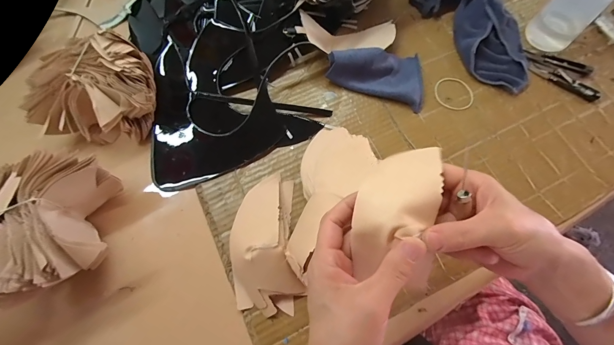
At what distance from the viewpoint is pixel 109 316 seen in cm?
33.8

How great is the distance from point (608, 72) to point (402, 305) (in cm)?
47.2

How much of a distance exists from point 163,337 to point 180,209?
147mm

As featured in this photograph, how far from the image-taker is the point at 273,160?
0.41 metres

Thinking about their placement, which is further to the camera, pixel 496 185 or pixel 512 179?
pixel 512 179

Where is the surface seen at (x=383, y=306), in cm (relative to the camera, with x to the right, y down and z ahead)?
(5.1, 8.8, 19.4)

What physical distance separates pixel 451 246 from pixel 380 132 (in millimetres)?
228

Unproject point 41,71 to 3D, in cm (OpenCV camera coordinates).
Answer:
(-32.9, -12.6, 36.4)

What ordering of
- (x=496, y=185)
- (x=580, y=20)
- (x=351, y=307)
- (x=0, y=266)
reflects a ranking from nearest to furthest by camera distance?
1. (x=351, y=307)
2. (x=496, y=185)
3. (x=0, y=266)
4. (x=580, y=20)

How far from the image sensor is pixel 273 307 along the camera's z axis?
1.086 feet

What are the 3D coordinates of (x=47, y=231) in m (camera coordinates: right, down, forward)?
(-0.262, 0.060, 0.297)

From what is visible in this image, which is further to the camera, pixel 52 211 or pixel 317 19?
pixel 317 19

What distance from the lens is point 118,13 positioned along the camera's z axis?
0.49 meters

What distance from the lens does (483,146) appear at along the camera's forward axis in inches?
16.04

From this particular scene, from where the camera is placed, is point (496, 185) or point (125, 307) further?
point (125, 307)

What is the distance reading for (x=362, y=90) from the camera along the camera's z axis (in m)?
0.43

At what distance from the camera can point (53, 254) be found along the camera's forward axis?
0.942 ft

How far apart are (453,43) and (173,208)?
1.605ft

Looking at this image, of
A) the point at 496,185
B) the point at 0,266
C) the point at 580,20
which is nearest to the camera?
the point at 496,185

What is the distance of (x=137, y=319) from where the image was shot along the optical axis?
336mm

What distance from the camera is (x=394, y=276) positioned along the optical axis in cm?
20.1

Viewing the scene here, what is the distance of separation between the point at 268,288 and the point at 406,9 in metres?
0.48

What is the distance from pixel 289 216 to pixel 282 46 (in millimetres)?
253
